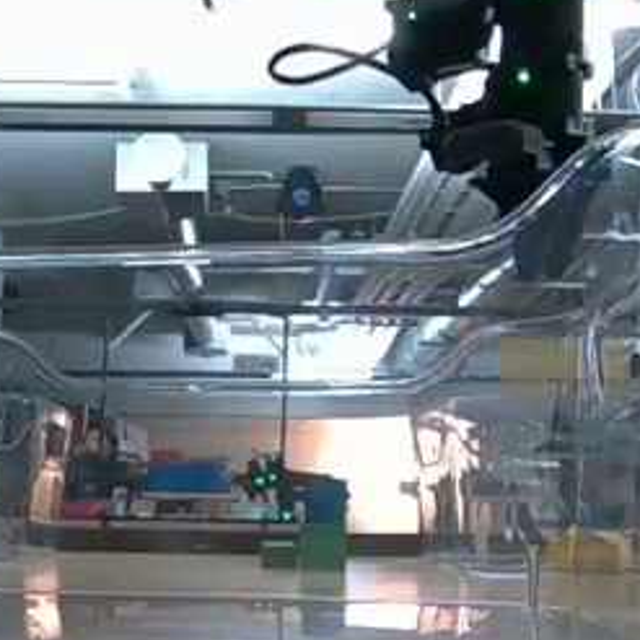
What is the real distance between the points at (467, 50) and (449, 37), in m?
0.017
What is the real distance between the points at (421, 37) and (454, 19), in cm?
2.6
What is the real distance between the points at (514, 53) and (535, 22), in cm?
2.2
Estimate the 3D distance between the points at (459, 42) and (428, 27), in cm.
2.5
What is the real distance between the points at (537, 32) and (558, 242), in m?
0.144
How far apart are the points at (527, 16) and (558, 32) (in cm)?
2.3
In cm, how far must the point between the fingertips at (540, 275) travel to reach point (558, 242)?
3.3
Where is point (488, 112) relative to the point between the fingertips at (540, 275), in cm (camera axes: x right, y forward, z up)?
-4.3, -2.2, 11.0
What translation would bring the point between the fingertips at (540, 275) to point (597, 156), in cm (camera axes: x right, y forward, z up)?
5.8, 4.1, 9.9
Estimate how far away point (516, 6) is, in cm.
56.5
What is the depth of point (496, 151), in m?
0.522
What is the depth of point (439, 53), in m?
0.606
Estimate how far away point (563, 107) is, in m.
0.566
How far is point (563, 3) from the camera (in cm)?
55.7
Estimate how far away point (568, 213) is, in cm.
61.4
